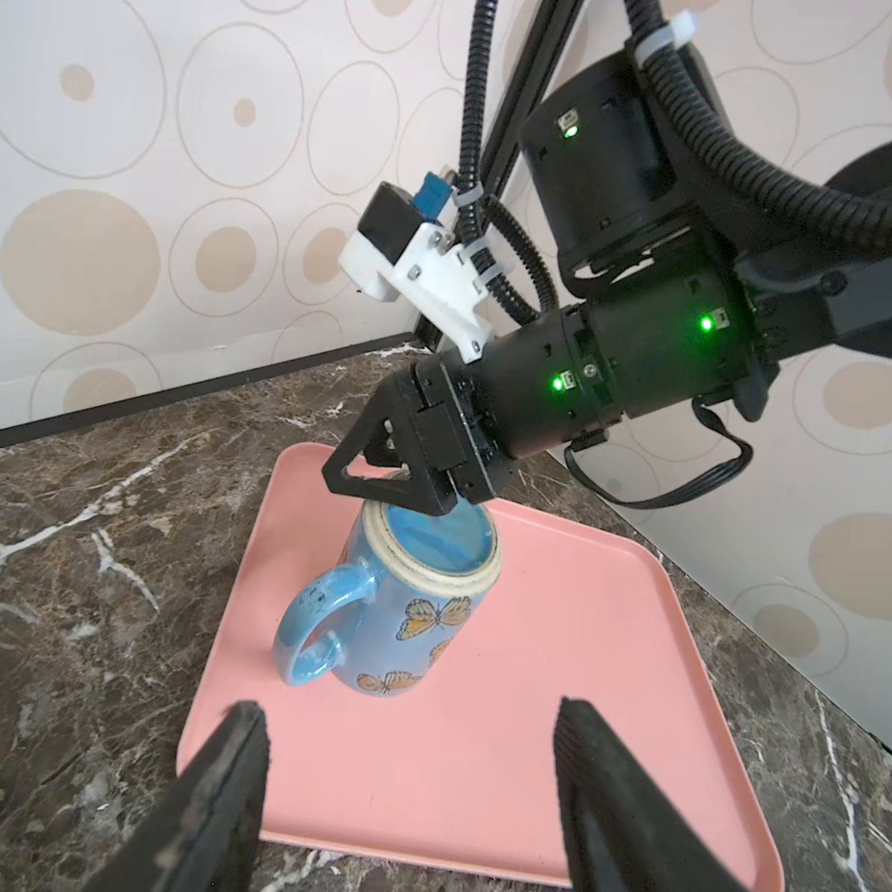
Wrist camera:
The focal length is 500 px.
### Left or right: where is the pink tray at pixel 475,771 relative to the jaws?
Should be right.

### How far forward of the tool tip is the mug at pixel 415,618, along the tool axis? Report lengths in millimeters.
Close to 133 mm.

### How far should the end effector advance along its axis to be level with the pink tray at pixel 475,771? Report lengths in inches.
The pink tray at pixel 475,771: 5 in.

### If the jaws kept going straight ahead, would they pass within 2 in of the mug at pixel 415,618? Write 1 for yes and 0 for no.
0

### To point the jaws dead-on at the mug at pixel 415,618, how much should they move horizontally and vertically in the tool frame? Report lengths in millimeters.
Go 4 mm right and 104 mm down.

